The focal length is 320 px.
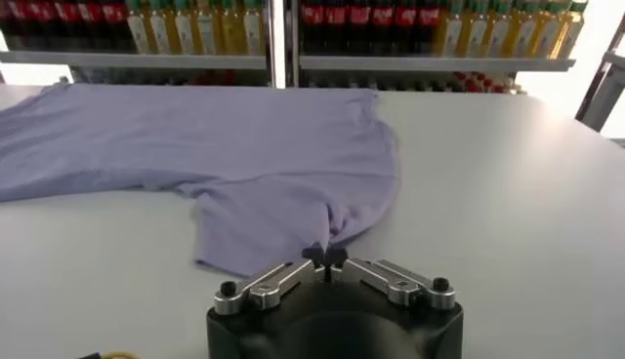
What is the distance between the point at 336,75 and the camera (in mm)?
1267

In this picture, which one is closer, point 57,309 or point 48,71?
point 57,309

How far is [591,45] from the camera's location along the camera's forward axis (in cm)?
107.5

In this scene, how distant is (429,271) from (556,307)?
0.09m

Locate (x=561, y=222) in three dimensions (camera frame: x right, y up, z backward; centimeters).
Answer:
(22.6, -3.7, -29.6)

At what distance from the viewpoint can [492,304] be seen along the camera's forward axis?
0.742 feet

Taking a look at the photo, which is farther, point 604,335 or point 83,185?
point 83,185

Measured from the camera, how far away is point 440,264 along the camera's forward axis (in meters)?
0.26

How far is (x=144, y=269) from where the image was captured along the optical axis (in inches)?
9.75

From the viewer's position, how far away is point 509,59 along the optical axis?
1.01 metres

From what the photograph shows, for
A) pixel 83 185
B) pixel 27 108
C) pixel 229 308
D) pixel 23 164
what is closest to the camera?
pixel 229 308

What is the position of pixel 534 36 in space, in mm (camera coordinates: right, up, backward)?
(680, 457, -998)

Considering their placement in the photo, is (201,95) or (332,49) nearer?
(201,95)

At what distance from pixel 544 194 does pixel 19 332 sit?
0.45 m

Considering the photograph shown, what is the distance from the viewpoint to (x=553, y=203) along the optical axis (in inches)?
12.61

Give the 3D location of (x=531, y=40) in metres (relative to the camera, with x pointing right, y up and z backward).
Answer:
(0.674, 0.447, -1.003)

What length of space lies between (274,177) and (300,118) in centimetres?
15.2

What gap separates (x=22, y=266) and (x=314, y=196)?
0.794ft

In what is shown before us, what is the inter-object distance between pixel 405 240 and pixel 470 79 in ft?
3.86

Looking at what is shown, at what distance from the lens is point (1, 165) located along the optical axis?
35.9cm

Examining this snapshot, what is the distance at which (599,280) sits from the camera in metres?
0.24

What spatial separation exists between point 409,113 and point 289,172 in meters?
0.24

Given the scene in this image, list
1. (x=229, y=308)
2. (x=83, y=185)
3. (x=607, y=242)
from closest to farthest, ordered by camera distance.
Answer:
1. (x=229, y=308)
2. (x=607, y=242)
3. (x=83, y=185)
